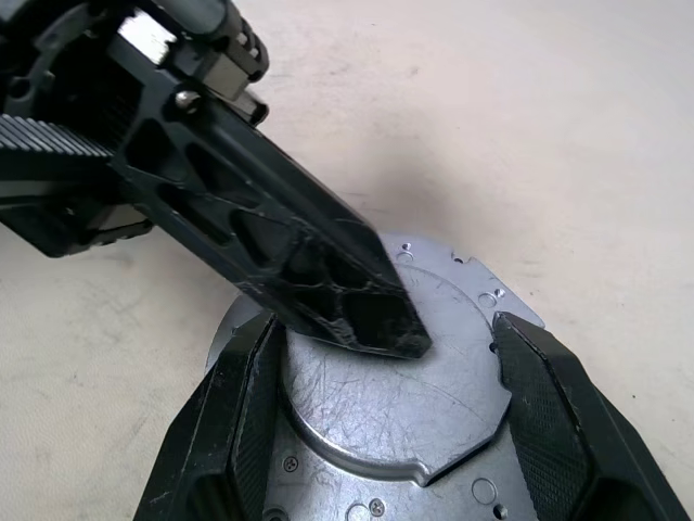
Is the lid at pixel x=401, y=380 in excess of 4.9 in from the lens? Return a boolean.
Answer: false
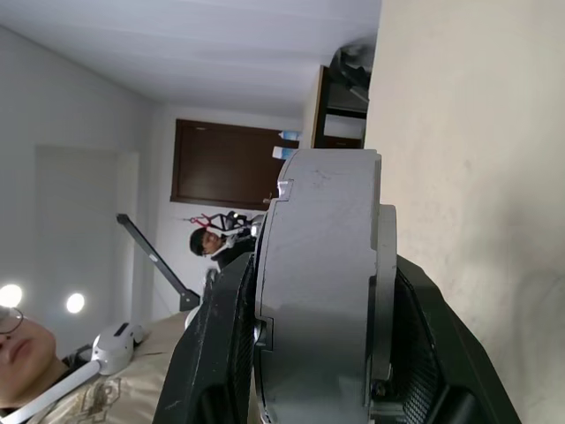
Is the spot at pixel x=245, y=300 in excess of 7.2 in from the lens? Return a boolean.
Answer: false
